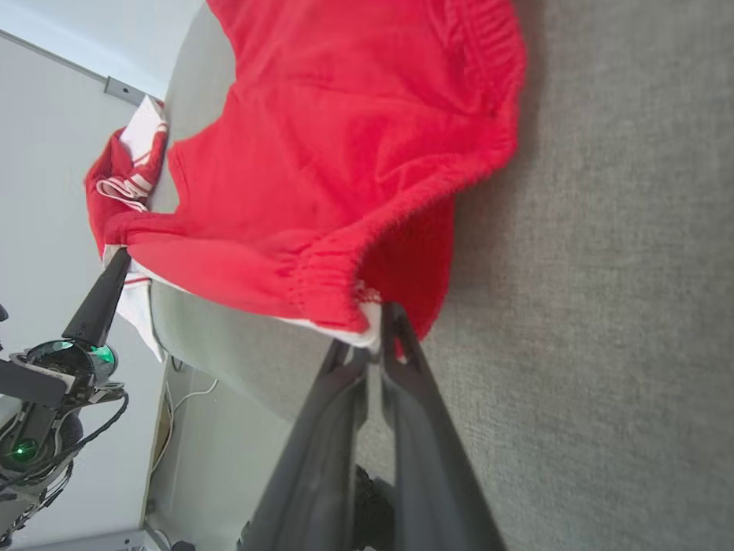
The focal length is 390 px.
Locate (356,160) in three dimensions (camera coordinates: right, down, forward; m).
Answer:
(-0.004, -0.046, 0.160)

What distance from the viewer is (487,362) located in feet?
0.366

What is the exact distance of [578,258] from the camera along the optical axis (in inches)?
3.69

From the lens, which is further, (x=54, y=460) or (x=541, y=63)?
(x=54, y=460)

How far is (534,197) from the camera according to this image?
103mm

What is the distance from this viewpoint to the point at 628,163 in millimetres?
87

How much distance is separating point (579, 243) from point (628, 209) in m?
0.013

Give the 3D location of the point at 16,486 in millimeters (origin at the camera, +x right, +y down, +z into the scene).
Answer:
(-251, 151, 268)

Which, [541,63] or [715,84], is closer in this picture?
[715,84]

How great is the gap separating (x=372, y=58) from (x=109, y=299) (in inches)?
11.82

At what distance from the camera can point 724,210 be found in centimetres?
7.3

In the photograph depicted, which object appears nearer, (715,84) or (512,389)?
(715,84)

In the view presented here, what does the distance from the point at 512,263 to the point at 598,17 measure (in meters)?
0.064

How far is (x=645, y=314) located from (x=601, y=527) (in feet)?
0.183

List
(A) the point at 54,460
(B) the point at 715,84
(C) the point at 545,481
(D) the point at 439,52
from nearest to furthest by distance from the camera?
(B) the point at 715,84, (C) the point at 545,481, (D) the point at 439,52, (A) the point at 54,460

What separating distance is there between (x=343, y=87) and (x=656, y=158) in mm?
124

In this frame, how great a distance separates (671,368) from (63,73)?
1.281m

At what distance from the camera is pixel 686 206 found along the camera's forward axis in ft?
0.257

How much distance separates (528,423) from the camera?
0.336 ft

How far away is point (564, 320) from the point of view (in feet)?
0.314

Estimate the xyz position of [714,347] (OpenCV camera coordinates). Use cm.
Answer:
(7.2, 1.5, 7.4)

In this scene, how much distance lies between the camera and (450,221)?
12.5 cm

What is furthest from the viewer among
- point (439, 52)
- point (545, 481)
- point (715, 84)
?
point (439, 52)
